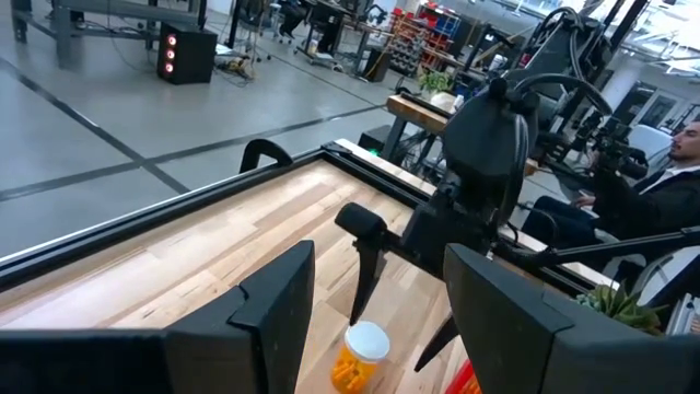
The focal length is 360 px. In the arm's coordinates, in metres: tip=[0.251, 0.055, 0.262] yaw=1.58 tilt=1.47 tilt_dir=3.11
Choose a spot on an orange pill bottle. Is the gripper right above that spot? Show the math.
Orange pill bottle: pixel (365, 346)
Where the gripper would land: below the picture
Error right in the picture ≈ 0.073 m
Error up in the picture ≈ 0.153 m
Picture right, in the arm's axes = (cos(yaw), sin(yaw)) = (cos(1.58), sin(1.58)) = (-0.009, 1.000)
Picture up, in the arm's axes = (-sin(yaw), cos(yaw)) = (-1.000, -0.009)
Move = error right × picture right + error up × picture up = 0.073 × (-0.009, 1.000) + 0.153 × (-1.000, -0.009) = (-0.154, 0.072) m
New position = tip + move = (0.251, 0.055) + (-0.154, 0.072) = (0.097, 0.127) m
Distance to move = √((-0.154)² + 0.072²) = 0.170 m
Lined up (within 0.02 m)? 0.170 ≥ 0.02, so no
